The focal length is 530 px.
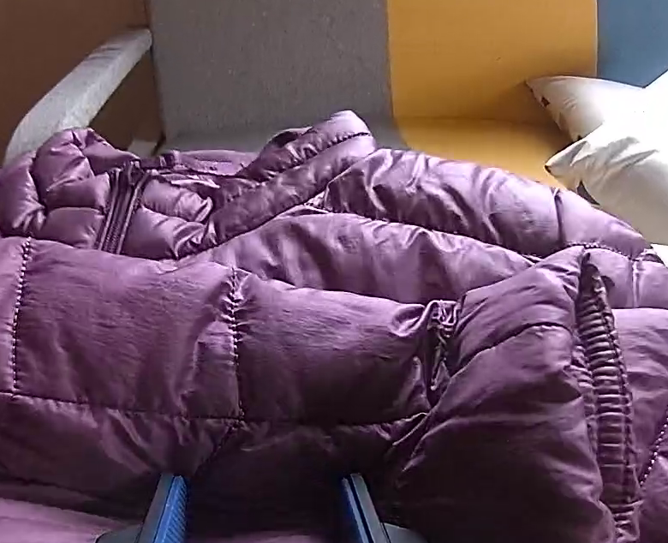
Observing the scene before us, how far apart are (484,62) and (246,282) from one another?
79.9cm

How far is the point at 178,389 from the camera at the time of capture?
0.118m

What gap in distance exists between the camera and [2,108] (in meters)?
1.115

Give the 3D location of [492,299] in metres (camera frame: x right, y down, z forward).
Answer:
(0.040, 0.006, 0.129)

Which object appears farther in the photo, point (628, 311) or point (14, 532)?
point (628, 311)

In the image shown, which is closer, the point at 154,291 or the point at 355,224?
the point at 154,291

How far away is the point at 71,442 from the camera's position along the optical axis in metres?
0.112

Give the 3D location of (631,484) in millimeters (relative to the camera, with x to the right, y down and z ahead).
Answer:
(71, 45, 100)

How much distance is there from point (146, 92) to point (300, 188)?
2.863 feet

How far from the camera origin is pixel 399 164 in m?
0.202

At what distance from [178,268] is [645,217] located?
1.592 ft

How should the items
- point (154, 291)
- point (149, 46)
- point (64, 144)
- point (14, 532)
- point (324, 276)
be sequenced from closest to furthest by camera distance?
1. point (14, 532)
2. point (154, 291)
3. point (324, 276)
4. point (64, 144)
5. point (149, 46)

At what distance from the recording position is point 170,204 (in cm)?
19.4

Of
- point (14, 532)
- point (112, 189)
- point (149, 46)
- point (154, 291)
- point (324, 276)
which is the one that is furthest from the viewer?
point (149, 46)

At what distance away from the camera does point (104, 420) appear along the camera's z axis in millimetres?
115

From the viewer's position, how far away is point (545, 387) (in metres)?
0.099

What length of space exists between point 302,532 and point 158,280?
7.5 cm

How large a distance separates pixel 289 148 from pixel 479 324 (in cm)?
12.9

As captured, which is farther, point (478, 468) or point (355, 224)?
point (355, 224)

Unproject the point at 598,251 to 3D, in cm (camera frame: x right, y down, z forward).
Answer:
(8.8, -1.0, 15.9)

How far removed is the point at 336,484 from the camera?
114mm

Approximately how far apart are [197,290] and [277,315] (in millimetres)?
23

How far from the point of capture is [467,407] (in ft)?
0.348
